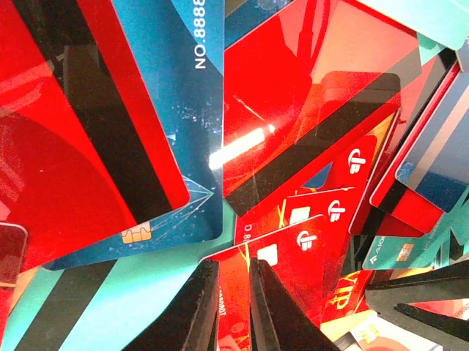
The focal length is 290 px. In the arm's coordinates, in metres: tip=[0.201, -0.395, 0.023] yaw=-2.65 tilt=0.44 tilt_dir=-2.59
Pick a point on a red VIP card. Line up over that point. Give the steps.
Red VIP card: pixel (91, 173)
Spot straight below the gripper: (222, 255)
Offset right in the picture ~ -0.036 m
Offset up in the picture ~ 0.040 m
Picture right, in the arm's axes = (cos(yaw), sin(yaw)) = (cos(-2.65), sin(-2.65)) = (-0.882, -0.472)
Picture up, in the arm's axes = (-sin(yaw), cos(yaw)) = (0.472, -0.882)
Move = offset right * picture right + offset up * picture up = -0.036 * (-0.882, -0.472) + 0.040 * (0.472, -0.882) = (0.051, -0.018) m
New position = tip + move = (0.201, -0.395) + (0.051, -0.018) = (0.252, -0.413) m
Distance to move = sqrt(0.051**2 + (-0.018)**2) = 0.054 m
Lined up before the move (within 0.02 m)? 0.054 >= 0.02, so no
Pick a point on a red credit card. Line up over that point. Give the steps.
Red credit card: pixel (292, 248)
Spot straight below the gripper: (222, 255)
Offset right in the picture ~ 0.030 m
Offset up in the picture ~ -0.007 m, after correcting for the viewing angle (in raw pixels, the point is above the landing spot)
Picture right, in the arm's axes = (cos(yaw), sin(yaw)) = (cos(-2.65), sin(-2.65)) = (-0.882, -0.472)
Picture up, in the arm's axes = (-sin(yaw), cos(yaw)) = (0.472, -0.882)
Move = offset right * picture right + offset up * picture up = 0.030 * (-0.882, -0.472) + (-0.007) * (0.472, -0.882) = (-0.030, -0.008) m
New position = tip + move = (0.201, -0.395) + (-0.030, -0.008) = (0.171, -0.403) m
Distance to move = sqrt((-0.030)**2 + (-0.008)**2) = 0.031 m
Lined up before the move (within 0.02 m)? 0.031 >= 0.02, so no
